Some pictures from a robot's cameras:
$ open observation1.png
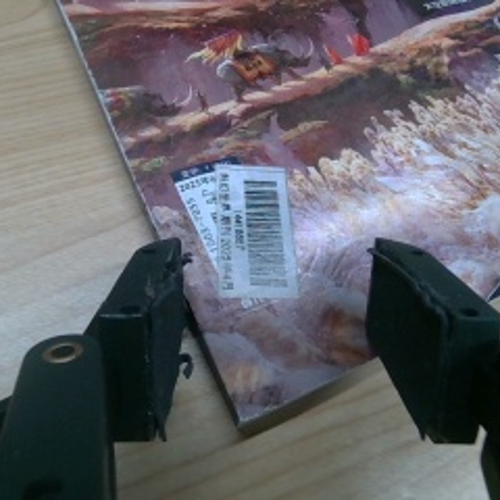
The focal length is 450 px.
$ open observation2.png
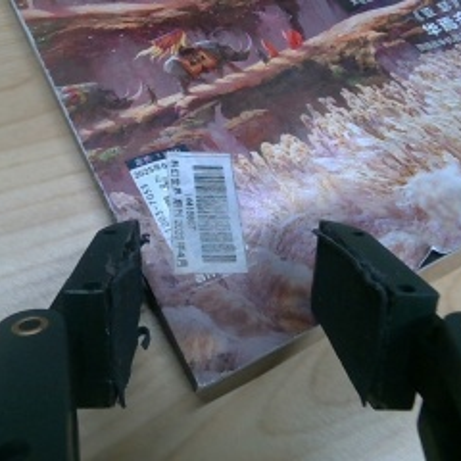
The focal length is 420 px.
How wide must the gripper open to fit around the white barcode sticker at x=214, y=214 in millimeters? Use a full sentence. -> Width-wise, the white barcode sticker at x=214, y=214 comes in at 18 millimeters.
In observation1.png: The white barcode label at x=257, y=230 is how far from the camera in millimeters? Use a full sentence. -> The picture puts the white barcode label at x=257, y=230 at a depth of 106 millimeters.
